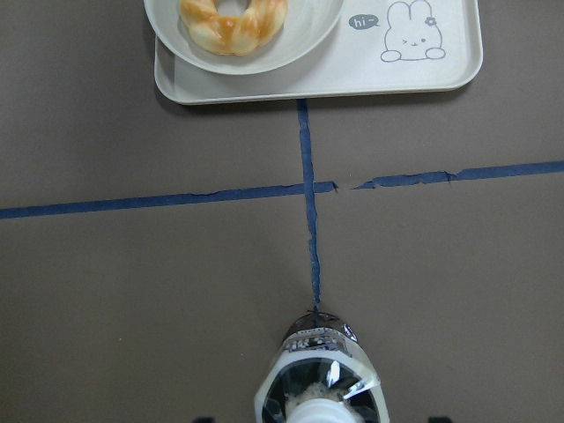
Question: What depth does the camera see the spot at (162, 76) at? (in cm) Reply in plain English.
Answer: Looking through the camera, the spot at (162, 76) is about 40.2cm away.

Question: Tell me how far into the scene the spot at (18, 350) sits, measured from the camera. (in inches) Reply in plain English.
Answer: Seen from the camera, the spot at (18, 350) lies at a depth of 15.0in.

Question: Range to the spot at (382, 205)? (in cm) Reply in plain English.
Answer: Seen from the camera, the spot at (382, 205) lies at a depth of 37.1cm.

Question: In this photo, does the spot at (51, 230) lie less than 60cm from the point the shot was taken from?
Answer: yes

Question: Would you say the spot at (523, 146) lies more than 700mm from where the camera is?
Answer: no

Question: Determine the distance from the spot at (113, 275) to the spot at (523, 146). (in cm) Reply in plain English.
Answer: From the spot at (113, 275) to the spot at (523, 146) it is 39.5cm.

